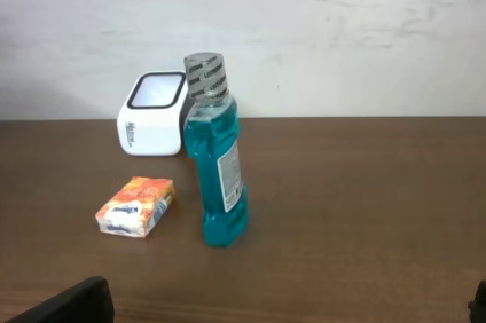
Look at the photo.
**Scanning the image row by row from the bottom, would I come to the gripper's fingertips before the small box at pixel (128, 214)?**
Yes.

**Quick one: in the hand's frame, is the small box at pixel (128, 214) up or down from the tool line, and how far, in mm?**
Move the gripper 134 millimeters down.

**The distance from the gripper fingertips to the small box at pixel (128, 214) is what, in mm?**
My estimate: 325 millimeters.

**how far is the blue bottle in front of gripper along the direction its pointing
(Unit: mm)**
Something like 210 millimeters.

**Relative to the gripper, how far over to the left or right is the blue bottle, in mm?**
For the blue bottle: 62 millimeters left.

